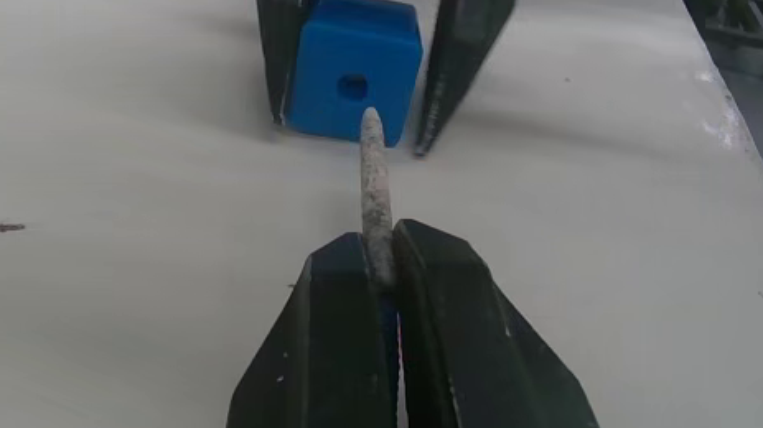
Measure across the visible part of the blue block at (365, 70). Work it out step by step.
True size ≈ 2.9 cm
Edge pixels: (296, 57), (416, 80)
Size in the image = √((416 - 296)² + (80 - 57)²) = 122 px
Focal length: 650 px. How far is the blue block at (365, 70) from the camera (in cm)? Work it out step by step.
Depth = focal length × true size / size in the image = 650 × 2.9 / 122 = 15.5 cm
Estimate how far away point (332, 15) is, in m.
0.16
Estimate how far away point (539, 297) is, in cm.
12.7
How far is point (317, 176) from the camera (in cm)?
15.4
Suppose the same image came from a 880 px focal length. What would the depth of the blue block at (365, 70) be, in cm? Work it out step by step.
Depth = focal length × true size / size in the image = 880 × 2.9 / 122 = 20.9 cm
